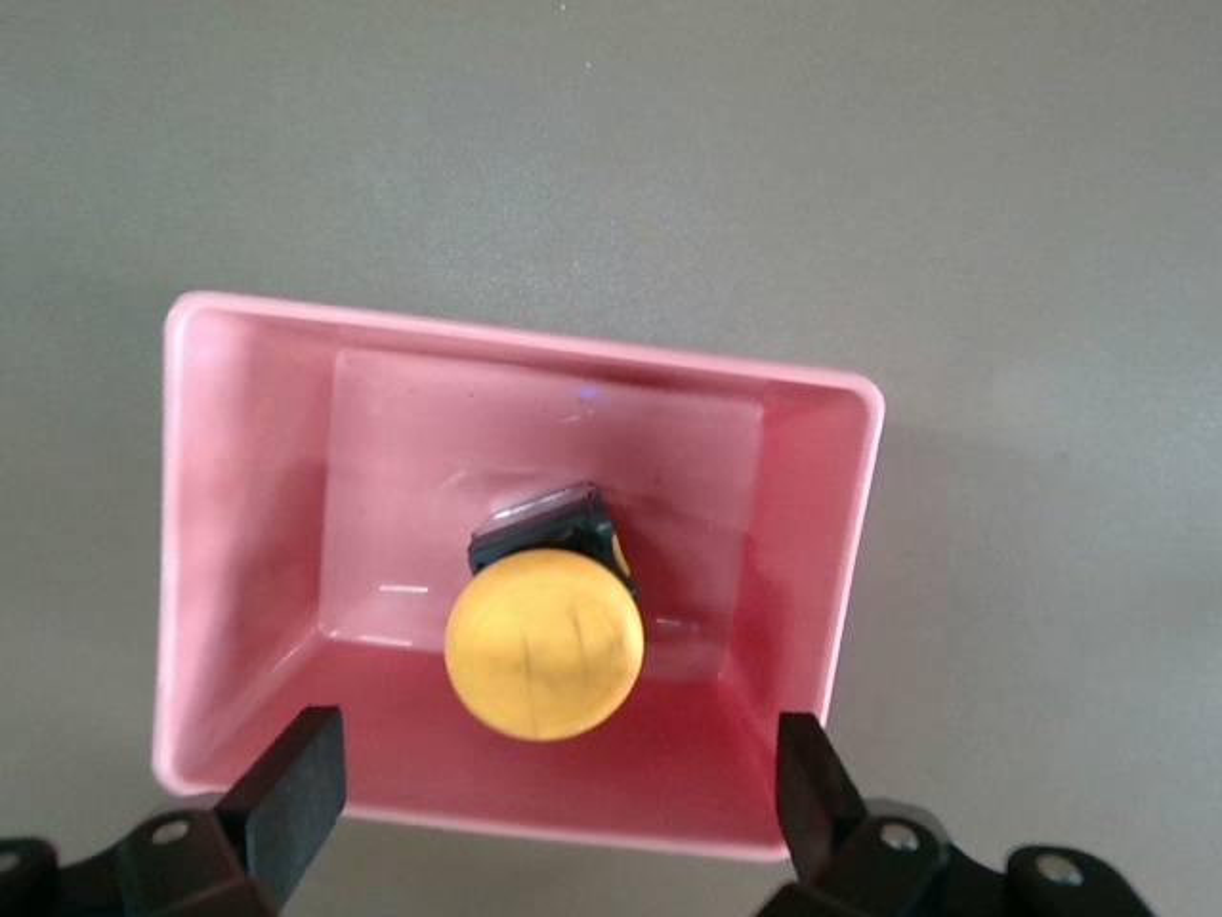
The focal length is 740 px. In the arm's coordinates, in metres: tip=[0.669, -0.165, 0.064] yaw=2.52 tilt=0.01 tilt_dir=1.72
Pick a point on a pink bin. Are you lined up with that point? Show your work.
Pink bin: at (346, 440)
Spot straight below the gripper: (576, 629)
Offset right in the picture ~ -0.066 m
Offset up in the picture ~ 0.060 m
Picture right, in the arm's axes = (cos(yaw), sin(yaw)) = (cos(2.52), sin(2.52)) = (-0.813, 0.582)
Picture up, in the arm's axes = (-sin(yaw), cos(yaw)) = (-0.582, -0.813)
Move = offset right * picture right + offset up * picture up = -0.066 * (-0.813, 0.582) + 0.060 * (-0.582, -0.813) = (0.019, -0.087) m
Target = tip + move = (0.669, -0.165) + (0.019, -0.087) = (0.688, -0.252) m
Length of the move = sqrt(0.019**2 + (-0.087)**2) = 0.089 m
Lined up (within 0.02 m)? 0.089 >= 0.02, so no
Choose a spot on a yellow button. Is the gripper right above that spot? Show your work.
Yellow button: at (545, 635)
Spot straight below the gripper: (576, 629)
Offset right in the picture ~ -0.002 m
Offset up in the picture ~ 0.029 m
Picture right, in the arm's axes = (cos(yaw), sin(yaw)) = (cos(2.52), sin(2.52)) = (-0.813, 0.582)
Picture up, in the arm's axes = (-sin(yaw), cos(yaw)) = (-0.582, -0.813)
Move = offset right * picture right + offset up * picture up = -0.002 * (-0.813, 0.582) + 0.029 * (-0.582, -0.813) = (-0.015, -0.025) m
Target = tip + move = (0.669, -0.165) + (-0.015, -0.025) = (0.654, -0.190) m
Length of the move = sqrt((-0.015)**2 + (-0.025)**2) = 0.029 m
Lined up (within 0.02 m)? 0.029 >= 0.02, so no
